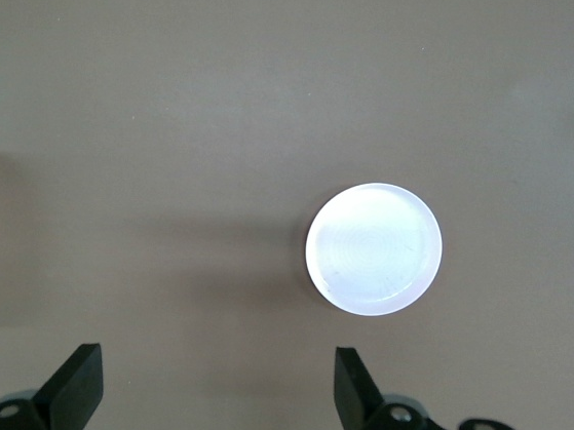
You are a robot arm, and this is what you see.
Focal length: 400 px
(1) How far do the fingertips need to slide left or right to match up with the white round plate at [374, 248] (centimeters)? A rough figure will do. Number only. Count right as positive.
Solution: +19
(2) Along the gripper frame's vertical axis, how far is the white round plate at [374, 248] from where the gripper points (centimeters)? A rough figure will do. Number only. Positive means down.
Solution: +4
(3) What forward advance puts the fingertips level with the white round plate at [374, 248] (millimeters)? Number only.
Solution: 386
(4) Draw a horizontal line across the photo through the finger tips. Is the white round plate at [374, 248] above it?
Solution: yes
